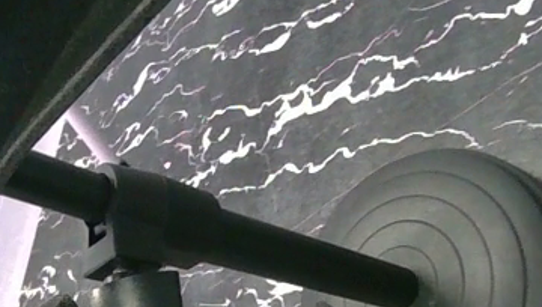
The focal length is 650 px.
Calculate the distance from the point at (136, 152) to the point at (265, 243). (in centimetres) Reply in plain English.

The real-world distance between the point at (136, 152) and the point at (265, 243) is approximately 35 cm.

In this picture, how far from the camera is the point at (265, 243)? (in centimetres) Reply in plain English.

Looking through the camera, the point at (265, 243) is about 19 cm away.

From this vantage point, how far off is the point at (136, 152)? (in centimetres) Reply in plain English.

The range from the camera to the point at (136, 152) is 52 cm.

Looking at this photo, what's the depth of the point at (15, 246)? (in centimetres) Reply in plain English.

In camera coordinates, the point at (15, 246) has a depth of 65 cm.

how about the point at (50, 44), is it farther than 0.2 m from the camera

No.

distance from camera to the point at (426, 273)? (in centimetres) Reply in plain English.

The estimated depth of the point at (426, 273) from the camera is 23 cm.

